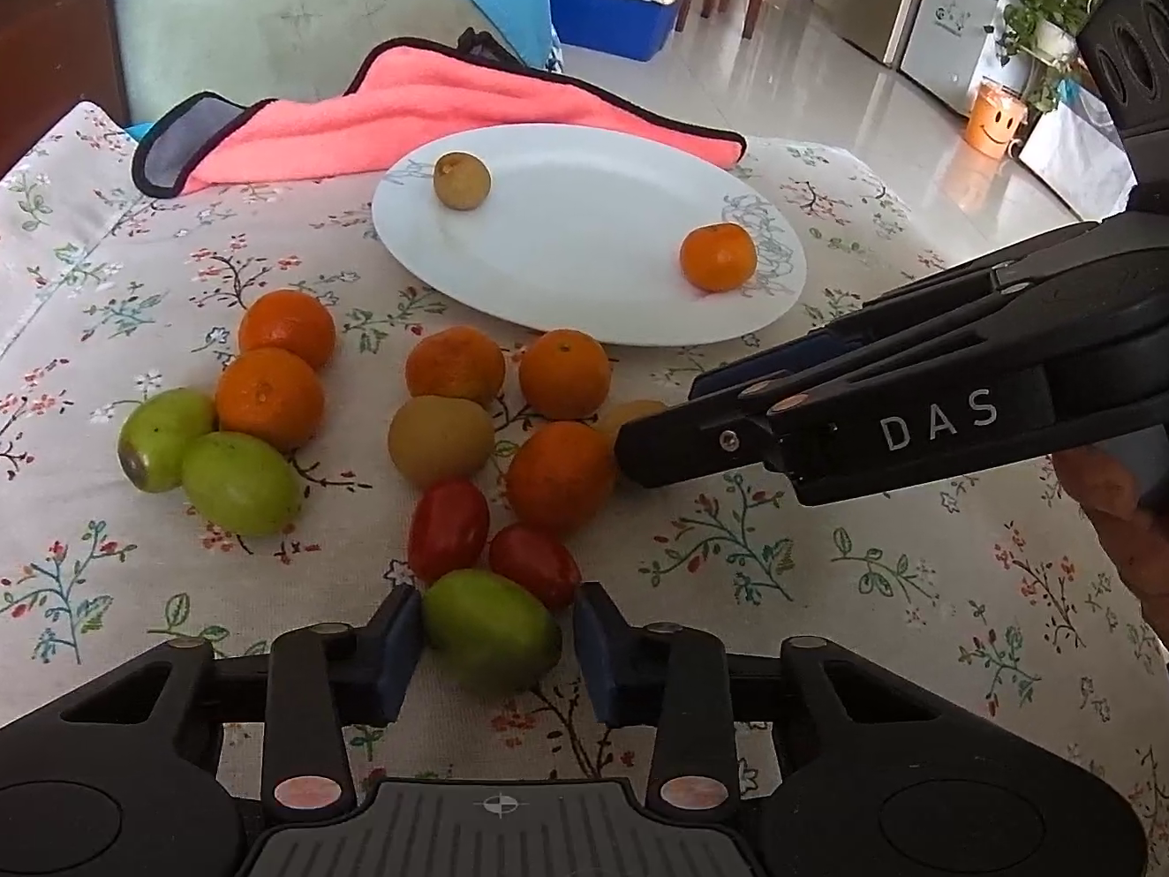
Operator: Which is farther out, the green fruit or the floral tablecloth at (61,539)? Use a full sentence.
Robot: Seen from the camera, of the green fruit and the floral tablecloth the further one is the floral tablecloth.
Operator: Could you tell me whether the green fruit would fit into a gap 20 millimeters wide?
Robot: no
